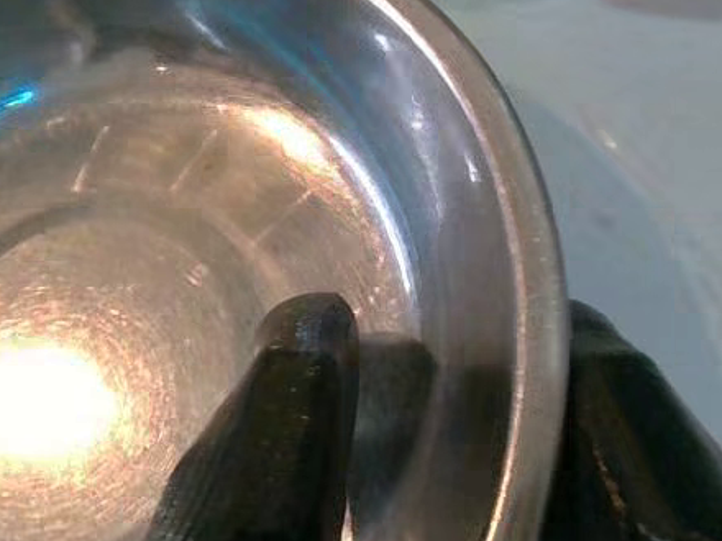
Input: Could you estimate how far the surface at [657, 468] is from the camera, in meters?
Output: 0.062m
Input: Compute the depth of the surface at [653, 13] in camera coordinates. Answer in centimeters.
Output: 13.3cm
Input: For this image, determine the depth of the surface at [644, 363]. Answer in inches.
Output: 2.8in
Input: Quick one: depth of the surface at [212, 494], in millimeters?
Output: 62mm
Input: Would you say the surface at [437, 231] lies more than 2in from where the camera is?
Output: Yes
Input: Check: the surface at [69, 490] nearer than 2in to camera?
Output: No
